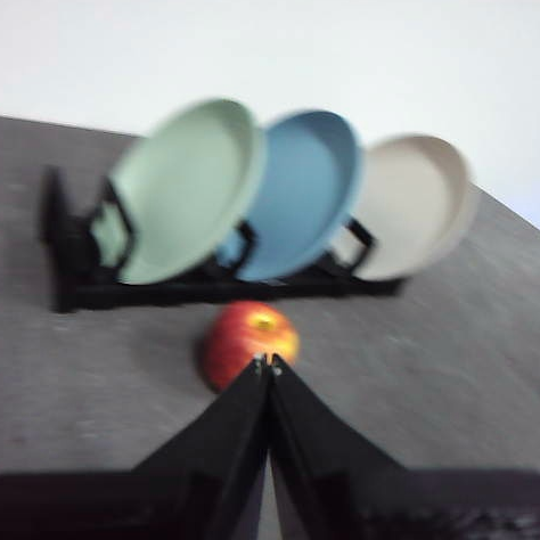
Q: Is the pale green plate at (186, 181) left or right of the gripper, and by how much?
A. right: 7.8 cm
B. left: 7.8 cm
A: B
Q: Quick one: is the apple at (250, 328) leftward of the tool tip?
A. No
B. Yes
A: B
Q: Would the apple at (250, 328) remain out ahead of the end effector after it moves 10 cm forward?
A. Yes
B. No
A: A
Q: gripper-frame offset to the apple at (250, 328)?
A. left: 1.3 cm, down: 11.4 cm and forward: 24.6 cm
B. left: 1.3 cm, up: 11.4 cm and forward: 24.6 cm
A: A
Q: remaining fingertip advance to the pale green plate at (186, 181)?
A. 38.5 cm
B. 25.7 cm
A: A
